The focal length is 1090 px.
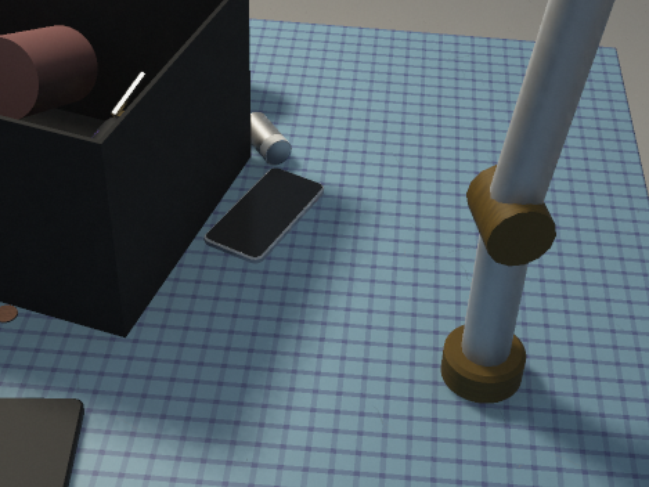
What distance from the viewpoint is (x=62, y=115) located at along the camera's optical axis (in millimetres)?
1267

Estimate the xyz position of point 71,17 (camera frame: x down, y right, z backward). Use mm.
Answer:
(-243, -272, -1184)

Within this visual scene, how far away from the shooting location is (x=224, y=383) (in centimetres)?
97.3

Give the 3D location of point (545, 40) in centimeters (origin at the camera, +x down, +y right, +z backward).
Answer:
(-14.1, 15.4, -75.1)

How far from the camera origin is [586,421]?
95.2cm

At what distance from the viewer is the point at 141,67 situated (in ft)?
3.915

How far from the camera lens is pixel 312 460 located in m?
0.913

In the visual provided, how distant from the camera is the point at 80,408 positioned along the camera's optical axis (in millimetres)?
933

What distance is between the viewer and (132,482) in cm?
89.2

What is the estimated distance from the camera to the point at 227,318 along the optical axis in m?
1.034

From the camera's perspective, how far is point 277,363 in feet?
3.259
